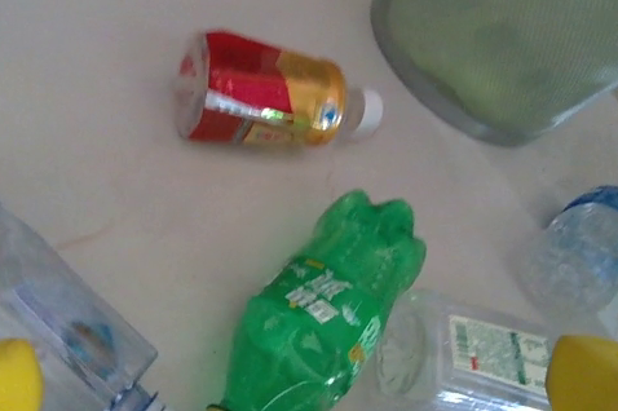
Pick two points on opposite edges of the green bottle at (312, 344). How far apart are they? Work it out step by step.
Physical span ~ 5.7 cm
Edges: (248, 304), (357, 373)
Apparent span = sqrt((357 - 248)**2 + (373 - 304)**2) = 129 px
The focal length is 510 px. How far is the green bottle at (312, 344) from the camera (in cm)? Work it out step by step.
Distance = focal length * physical span / apparent span = 510 * 5.7 / 129 = 22.5 cm
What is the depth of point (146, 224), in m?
0.271
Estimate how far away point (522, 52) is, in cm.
37.1
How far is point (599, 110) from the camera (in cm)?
58.5
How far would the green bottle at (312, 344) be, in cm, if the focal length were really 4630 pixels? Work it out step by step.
Distance = focal length * physical span / apparent span = 4630 * 5.7 / 129 = 204.6 cm
